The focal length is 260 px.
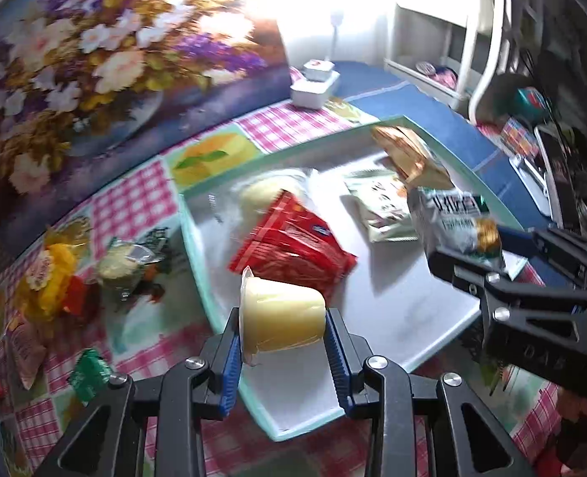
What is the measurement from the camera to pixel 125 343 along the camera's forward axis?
18.7 cm

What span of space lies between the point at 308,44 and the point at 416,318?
0.553 meters

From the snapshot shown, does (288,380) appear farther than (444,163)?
No

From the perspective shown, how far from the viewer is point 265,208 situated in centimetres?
19.7

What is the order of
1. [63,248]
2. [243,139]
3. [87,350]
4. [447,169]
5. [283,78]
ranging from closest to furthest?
[87,350] → [63,248] → [447,169] → [243,139] → [283,78]

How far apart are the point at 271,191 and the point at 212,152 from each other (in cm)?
16.3

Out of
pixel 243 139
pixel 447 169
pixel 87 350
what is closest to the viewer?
pixel 87 350

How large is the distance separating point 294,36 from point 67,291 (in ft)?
1.901

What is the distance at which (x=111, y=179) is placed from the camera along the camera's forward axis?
0.312 metres

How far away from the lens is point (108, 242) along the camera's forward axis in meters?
0.250

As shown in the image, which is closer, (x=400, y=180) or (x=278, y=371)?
(x=278, y=371)

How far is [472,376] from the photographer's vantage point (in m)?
0.152

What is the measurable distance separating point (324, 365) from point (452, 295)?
0.127 m

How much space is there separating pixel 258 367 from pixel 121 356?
13.3 cm

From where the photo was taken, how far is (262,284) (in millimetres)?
109

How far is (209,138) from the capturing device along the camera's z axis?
0.339 metres

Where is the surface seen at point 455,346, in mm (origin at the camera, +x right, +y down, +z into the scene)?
(137, 88, 170)

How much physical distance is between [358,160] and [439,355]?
22.3cm

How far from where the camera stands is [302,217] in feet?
0.595

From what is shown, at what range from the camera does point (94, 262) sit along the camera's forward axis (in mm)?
237

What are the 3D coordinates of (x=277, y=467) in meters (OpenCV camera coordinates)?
(-0.010, 0.165, 0.131)

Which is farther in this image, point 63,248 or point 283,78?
point 283,78

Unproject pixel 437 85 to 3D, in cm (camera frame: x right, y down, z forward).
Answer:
(31.6, -33.4, 42.3)
